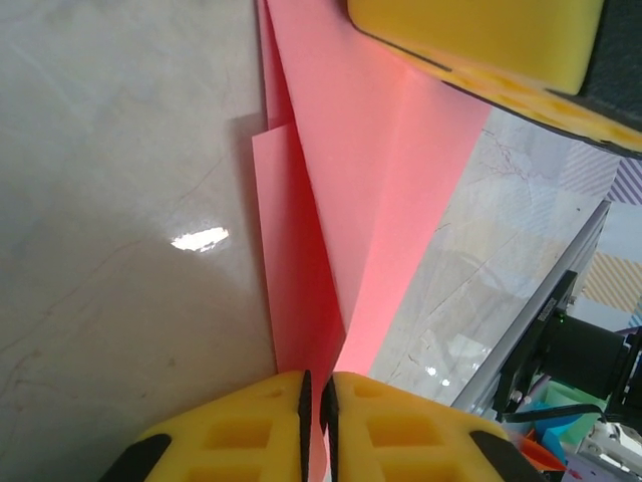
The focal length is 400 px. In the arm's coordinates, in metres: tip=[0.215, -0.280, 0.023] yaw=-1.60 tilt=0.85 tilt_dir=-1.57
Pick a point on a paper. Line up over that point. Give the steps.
Paper: pixel (341, 201)
Where the gripper would land: (294, 375)
Error right in the picture ≈ 0.016 m
Error up in the picture ≈ 0.041 m
Picture right, in the arm's axes = (cos(yaw), sin(yaw)) = (cos(-1.60), sin(-1.60)) = (-0.029, -1.000)
Picture up, in the arm's axes = (-sin(yaw), cos(yaw)) = (1.000, -0.029)
Move = error right · picture right + error up · picture up = 0.016 · (-0.029, -1.000) + 0.041 · (1.000, -0.029) = (0.041, -0.017) m
New position = tip + move = (0.215, -0.280) + (0.041, -0.017) = (0.256, -0.297) m
Distance to move = √(0.041² + (-0.017)²) = 0.044 m
Lined up before moving (within 0.02 m)? 0.044 ≥ 0.02, so no
